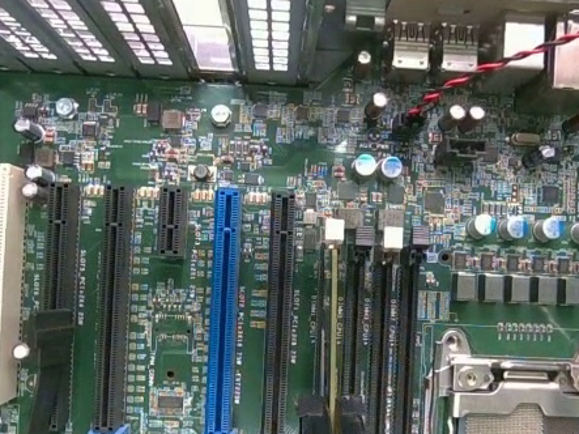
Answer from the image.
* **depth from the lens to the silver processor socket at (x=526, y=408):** 19.1 centimeters.
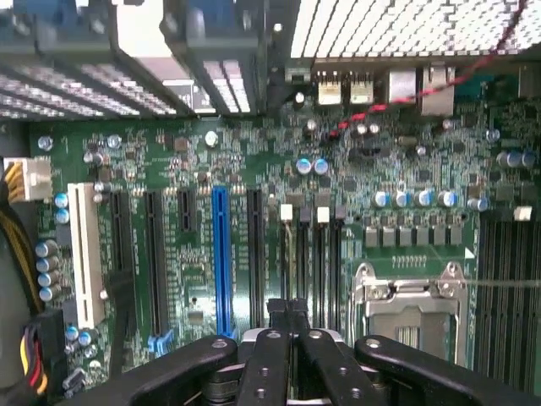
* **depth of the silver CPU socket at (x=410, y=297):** 20.6 centimeters.
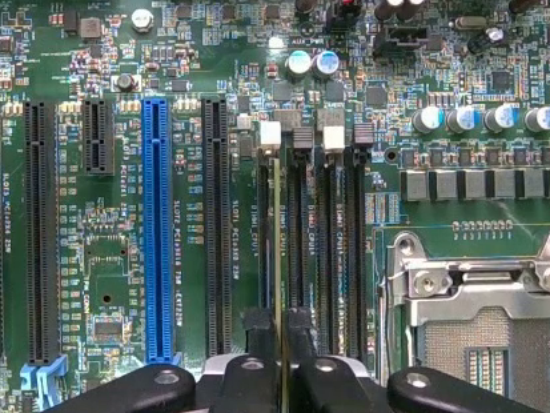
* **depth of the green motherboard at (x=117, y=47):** 18.2 centimeters.
